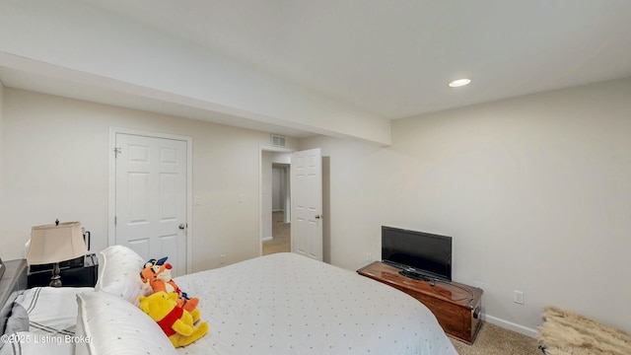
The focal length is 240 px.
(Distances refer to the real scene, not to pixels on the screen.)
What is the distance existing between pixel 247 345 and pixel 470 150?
2.77m

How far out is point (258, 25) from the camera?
52.5 inches

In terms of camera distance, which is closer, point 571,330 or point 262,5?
point 262,5

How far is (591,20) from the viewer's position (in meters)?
1.26

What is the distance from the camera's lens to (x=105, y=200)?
107 inches

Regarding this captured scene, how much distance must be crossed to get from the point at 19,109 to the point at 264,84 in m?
2.41

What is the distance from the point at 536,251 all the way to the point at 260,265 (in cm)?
265

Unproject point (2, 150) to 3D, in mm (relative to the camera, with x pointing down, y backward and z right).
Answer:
(-243, -2150, -2804)

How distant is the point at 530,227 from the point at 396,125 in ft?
5.93

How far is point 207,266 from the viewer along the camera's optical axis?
347 centimetres

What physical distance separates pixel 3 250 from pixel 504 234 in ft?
15.7

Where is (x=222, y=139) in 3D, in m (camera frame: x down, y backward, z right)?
(-0.58, -3.68, -1.43)

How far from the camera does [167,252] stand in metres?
3.14

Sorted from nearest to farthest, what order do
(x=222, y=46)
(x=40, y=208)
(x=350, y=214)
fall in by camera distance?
(x=222, y=46), (x=40, y=208), (x=350, y=214)

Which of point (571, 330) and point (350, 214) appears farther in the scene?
point (350, 214)

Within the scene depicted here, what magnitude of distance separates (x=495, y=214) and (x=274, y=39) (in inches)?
105

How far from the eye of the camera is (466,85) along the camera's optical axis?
2.11 meters

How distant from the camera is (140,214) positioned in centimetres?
296

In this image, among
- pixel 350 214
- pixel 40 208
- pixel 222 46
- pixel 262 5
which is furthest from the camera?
pixel 350 214

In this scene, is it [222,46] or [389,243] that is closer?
[222,46]

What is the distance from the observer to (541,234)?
7.47 ft

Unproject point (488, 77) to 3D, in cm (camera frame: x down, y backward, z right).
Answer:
(-81, -195, 140)

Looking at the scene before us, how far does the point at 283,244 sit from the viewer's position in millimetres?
5641
